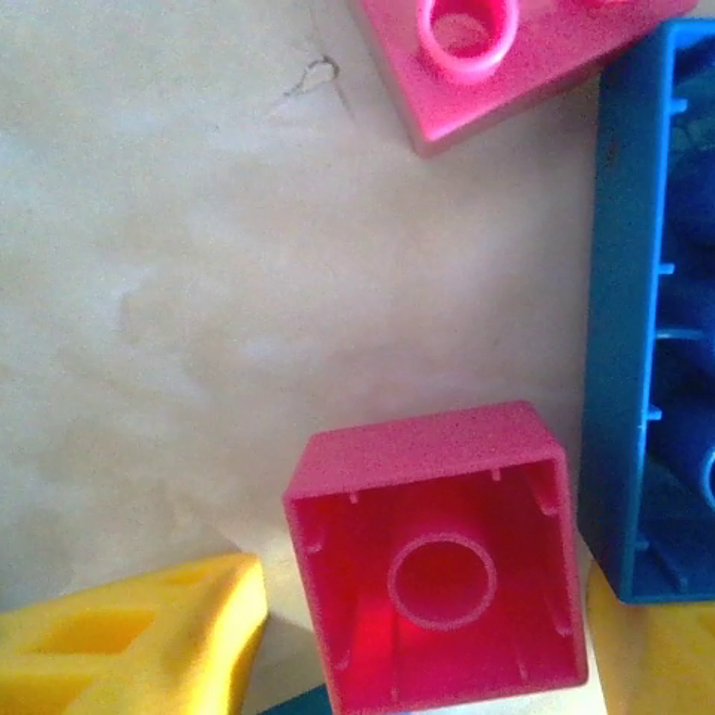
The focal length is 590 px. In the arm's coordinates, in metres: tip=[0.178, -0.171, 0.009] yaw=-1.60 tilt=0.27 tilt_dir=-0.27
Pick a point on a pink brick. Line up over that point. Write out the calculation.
Pink brick: pixel (388, 502)
Going straight down, the gripper lands at: (424, 576)
Error right in the image ≈ -0.005 m
Error up in the image ≈ 0.016 m
Image right, in the arm's axes = (cos(yaw), sin(yaw)) = (cos(-1.60), sin(-1.60)) = (-0.029, -1.000)
Image up, in the arm's axes = (-sin(yaw), cos(yaw)) = (1.000, -0.029)
Move = error right · image right + error up · image up = -0.005 · (-0.029, -1.000) + 0.016 · (1.000, -0.029) = (0.016, 0.005) m
Target = tip + move = (0.178, -0.171) + (0.016, 0.005) = (0.194, -0.166) m
Distance to move = √(0.016² + 0.005²) = 0.017 m
Lined up before the move (within 0.02 m)? 0.017 < 0.02, so yes
